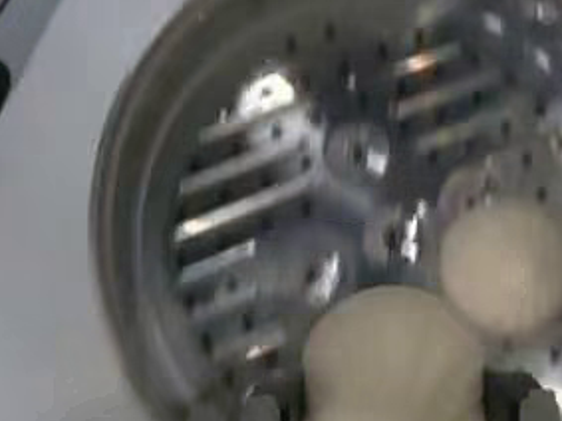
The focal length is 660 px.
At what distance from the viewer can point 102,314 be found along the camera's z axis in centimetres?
29.6

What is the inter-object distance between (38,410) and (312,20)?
1.126ft

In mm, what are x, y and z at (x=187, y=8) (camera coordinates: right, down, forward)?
(-42, -93, 319)

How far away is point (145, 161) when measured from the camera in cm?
35.9

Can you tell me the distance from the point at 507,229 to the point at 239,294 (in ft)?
0.492

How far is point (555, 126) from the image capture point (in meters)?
0.368

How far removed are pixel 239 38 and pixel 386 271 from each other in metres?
0.153

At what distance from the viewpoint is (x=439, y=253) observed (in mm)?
355

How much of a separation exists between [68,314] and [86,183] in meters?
0.100

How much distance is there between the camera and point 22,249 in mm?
521

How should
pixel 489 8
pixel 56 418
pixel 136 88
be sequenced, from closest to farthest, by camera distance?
1. pixel 136 88
2. pixel 489 8
3. pixel 56 418

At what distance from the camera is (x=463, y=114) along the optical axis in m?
0.377

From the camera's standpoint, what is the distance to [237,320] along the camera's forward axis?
14.39 inches

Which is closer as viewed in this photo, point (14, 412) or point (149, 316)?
point (149, 316)

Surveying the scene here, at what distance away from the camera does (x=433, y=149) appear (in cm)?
37.5

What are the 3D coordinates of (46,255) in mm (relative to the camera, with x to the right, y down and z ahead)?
(-173, 35, 521)

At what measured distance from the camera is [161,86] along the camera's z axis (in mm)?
340

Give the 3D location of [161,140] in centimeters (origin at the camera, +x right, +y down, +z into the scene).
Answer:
(-6.2, -3.7, 36.7)

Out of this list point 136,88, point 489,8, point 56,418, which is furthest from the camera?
point 56,418

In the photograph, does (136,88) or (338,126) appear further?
(338,126)

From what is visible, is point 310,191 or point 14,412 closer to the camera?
point 310,191

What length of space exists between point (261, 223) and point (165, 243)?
5.3 cm

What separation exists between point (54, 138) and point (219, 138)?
0.206m
